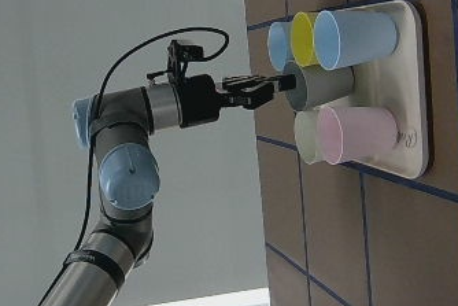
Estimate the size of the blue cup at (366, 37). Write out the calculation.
Real size ≈ 10.2 cm
Edges: (314, 41), (397, 35)
Size in the image = sqrt((397 - 314)^2 + (41 - 35)^2) = 83 px
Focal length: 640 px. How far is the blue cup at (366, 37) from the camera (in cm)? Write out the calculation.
Depth = focal length * real size / size in the image = 640 * 10.2 / 83 = 78.7 cm
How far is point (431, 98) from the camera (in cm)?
75.1
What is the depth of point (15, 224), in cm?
261.3
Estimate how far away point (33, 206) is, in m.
2.619
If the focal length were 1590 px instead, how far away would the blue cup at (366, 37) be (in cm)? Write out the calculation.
Depth = focal length * real size / size in the image = 1590 * 10.2 / 83 = 195.4 cm
